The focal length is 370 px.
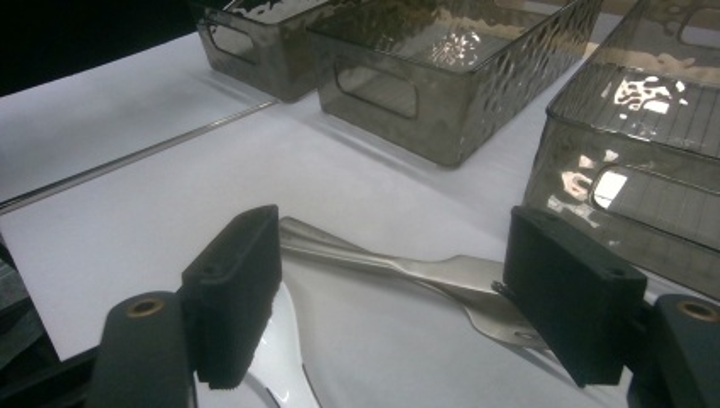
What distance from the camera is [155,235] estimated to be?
253 millimetres

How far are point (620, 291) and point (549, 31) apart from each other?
0.29m

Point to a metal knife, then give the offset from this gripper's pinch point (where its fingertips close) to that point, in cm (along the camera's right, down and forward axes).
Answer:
(408,272), offset (1.9, 3.2, 9.6)

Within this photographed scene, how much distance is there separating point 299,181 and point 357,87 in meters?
0.09

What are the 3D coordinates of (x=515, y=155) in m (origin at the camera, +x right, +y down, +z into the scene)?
(0.121, -0.038, 0.286)

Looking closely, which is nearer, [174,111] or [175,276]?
[175,276]

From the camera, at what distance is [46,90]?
42.7 cm

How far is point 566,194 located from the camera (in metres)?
0.20

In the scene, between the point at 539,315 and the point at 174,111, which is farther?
the point at 174,111

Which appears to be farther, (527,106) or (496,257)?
(527,106)

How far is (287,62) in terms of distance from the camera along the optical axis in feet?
1.11

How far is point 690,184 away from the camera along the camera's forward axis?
164 millimetres

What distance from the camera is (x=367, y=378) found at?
0.18 metres

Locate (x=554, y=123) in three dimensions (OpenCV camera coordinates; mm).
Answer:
(99, -41, 187)

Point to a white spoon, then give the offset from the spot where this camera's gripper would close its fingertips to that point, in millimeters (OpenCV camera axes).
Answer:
(277, 357), offset (-50, 71, 74)

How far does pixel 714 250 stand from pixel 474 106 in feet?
0.48

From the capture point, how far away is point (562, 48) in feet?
1.09

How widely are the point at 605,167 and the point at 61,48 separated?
74.4 centimetres

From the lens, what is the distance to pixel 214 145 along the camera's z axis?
1.071ft
